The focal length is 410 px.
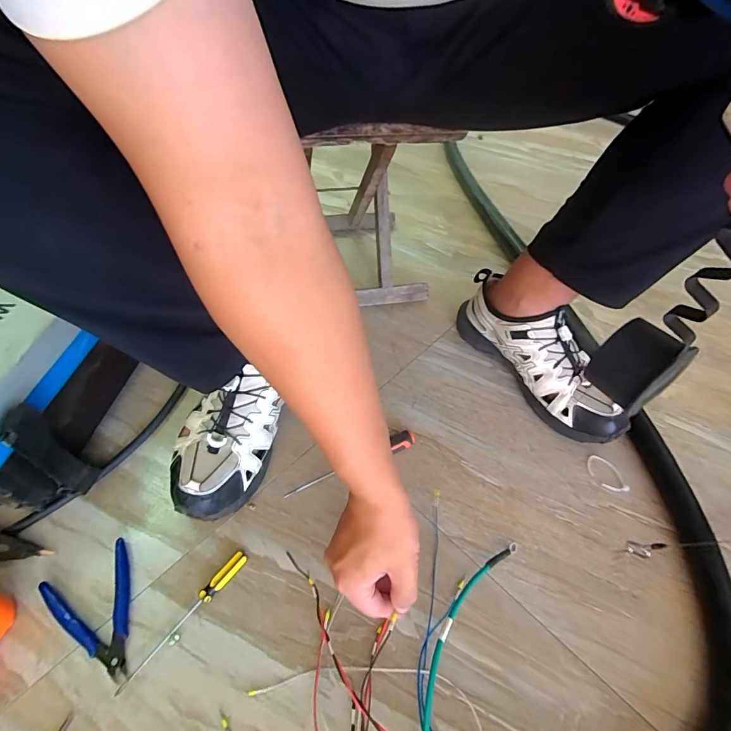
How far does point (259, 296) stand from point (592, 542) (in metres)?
0.450

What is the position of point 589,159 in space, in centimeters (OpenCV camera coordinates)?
(57.0, -52.5, 103.0)

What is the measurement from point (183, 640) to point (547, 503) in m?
0.412

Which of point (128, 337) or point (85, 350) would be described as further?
point (85, 350)

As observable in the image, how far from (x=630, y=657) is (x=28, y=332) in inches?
26.09

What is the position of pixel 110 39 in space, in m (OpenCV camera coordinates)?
(-0.093, -0.119, 0.147)

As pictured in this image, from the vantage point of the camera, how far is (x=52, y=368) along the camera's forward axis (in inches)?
16.64

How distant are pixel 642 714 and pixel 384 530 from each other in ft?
0.974

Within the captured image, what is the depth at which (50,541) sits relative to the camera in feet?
1.418

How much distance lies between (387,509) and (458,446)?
220 millimetres

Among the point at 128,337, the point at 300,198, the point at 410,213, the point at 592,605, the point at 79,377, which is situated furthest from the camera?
the point at 410,213

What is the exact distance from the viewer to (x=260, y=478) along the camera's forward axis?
0.469 m

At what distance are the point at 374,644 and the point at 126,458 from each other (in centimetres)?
35.1

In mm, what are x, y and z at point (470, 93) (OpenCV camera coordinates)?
(99, -258, 385)

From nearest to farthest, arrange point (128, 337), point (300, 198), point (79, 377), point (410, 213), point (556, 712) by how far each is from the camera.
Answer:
point (300, 198)
point (128, 337)
point (556, 712)
point (79, 377)
point (410, 213)

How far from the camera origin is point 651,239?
15.82 inches

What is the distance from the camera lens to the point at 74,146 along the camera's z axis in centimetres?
20.3

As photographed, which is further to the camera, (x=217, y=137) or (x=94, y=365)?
(x=94, y=365)

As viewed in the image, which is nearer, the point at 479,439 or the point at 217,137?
the point at 217,137

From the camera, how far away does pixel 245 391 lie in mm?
449

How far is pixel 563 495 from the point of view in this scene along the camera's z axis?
488mm

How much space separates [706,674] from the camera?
14.83 inches

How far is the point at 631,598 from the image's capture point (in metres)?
0.424
